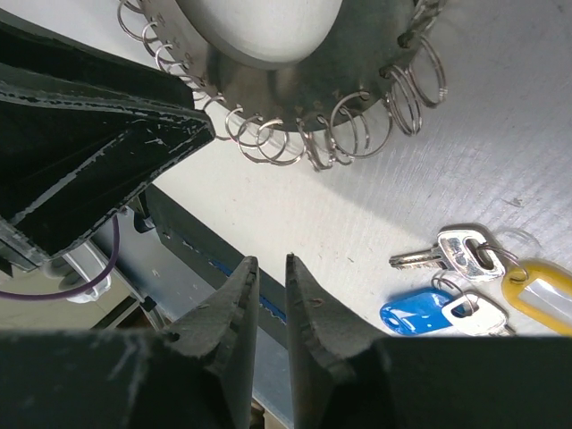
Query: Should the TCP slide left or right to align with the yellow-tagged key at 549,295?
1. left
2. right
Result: 2
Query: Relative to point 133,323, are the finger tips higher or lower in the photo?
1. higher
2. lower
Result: 1
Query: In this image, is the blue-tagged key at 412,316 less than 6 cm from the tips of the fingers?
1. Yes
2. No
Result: 2
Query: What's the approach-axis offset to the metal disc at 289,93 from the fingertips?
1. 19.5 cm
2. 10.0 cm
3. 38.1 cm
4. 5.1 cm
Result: 4
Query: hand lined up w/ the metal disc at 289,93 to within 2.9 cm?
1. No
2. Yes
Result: 1
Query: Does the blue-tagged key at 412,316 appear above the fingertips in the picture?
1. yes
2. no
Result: 2
